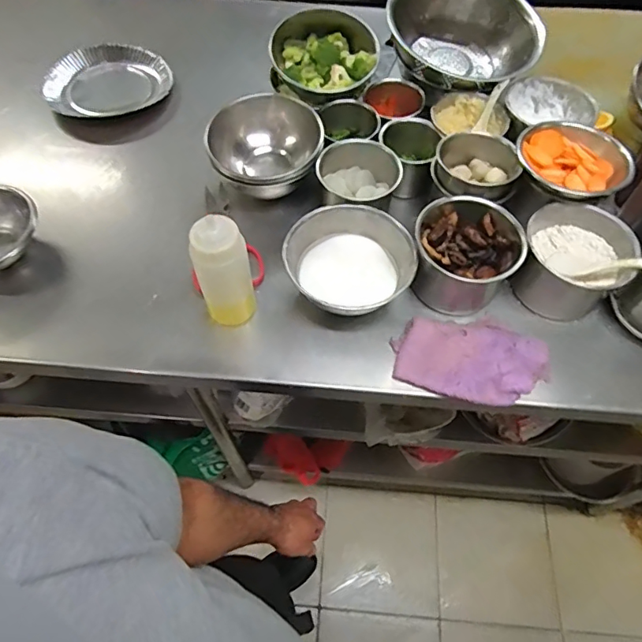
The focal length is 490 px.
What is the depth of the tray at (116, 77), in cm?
90.4
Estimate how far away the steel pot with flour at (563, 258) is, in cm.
68.6
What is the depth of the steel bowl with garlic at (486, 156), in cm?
71.0
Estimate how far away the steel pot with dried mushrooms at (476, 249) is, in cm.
68.2
